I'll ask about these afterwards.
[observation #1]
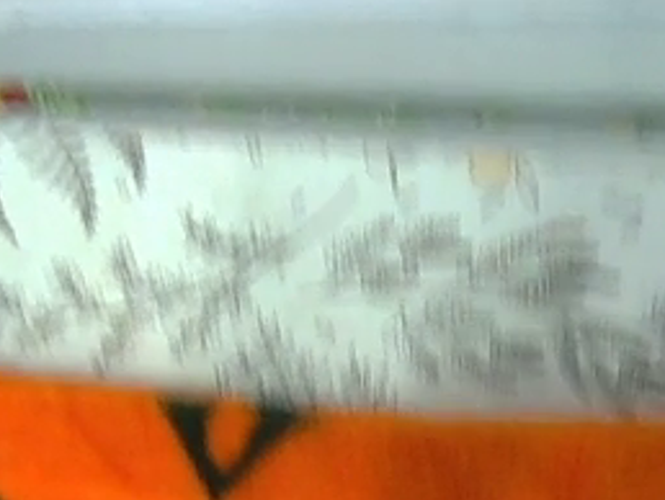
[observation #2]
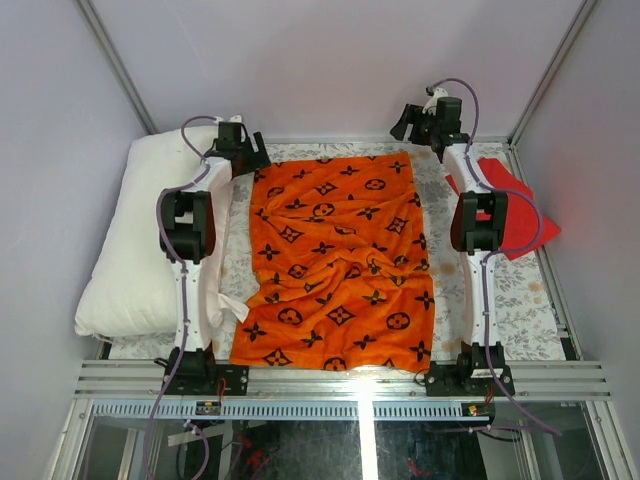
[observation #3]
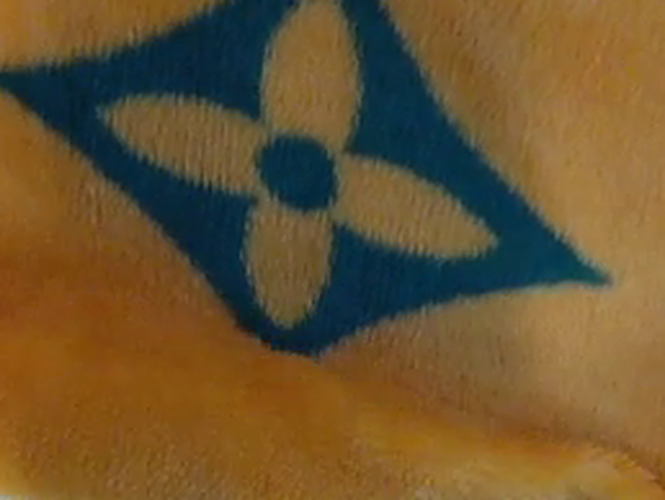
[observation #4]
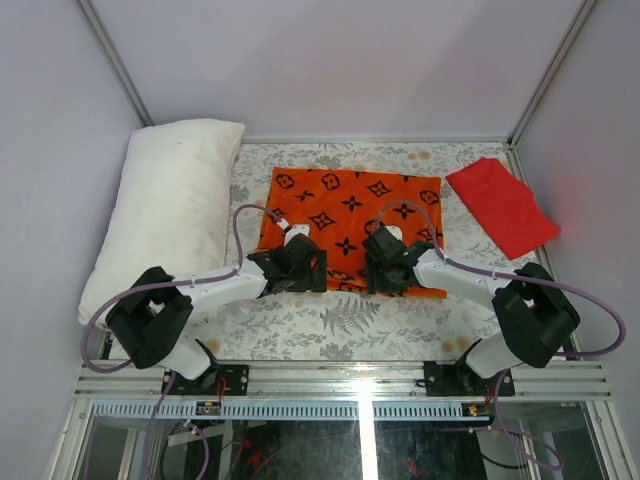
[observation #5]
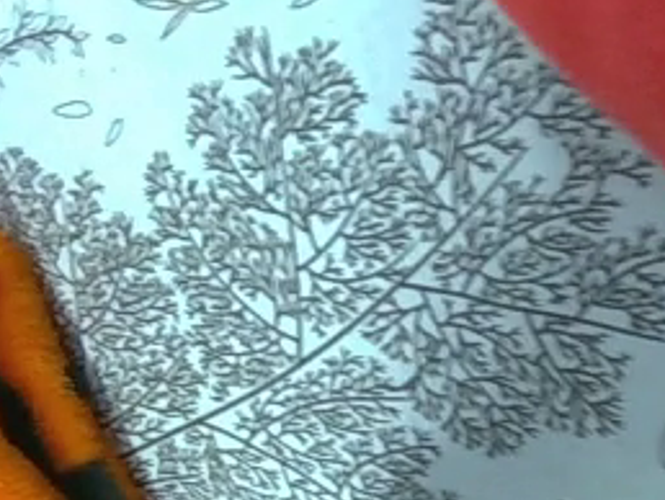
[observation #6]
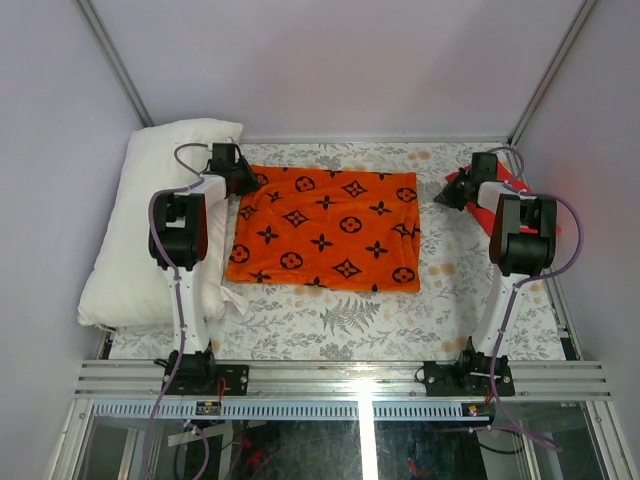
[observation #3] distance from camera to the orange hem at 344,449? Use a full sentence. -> From the lens, the orange hem at 344,449 is about 13.7 cm away.
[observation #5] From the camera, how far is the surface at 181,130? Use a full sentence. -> The distance between the lens and the surface at 181,130 is 15.8 cm.
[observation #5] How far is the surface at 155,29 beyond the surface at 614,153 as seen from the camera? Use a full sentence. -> The range offset of the surface at 155,29 beyond the surface at 614,153 is 3.9 cm.
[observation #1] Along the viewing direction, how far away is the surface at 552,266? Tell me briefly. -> The surface at 552,266 is at a depth of 21.7 cm.
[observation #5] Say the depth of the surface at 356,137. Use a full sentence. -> The distance between the lens and the surface at 356,137 is 13.9 cm.
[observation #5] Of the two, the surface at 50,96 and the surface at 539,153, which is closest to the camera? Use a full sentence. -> Comparing the surface at 50,96 with the surface at 539,153, the nearer to the camera is the surface at 539,153.
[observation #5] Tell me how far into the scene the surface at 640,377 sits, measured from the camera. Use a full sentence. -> The distance from the camera to the surface at 640,377 is 12.1 cm.
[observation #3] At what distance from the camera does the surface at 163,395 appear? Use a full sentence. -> Along the camera's viewing axis, the surface at 163,395 is 13.7 cm out.
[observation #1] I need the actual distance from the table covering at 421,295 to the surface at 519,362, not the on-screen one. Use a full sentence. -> distance from the table covering at 421,295 to the surface at 519,362 is roughly 2.9 cm
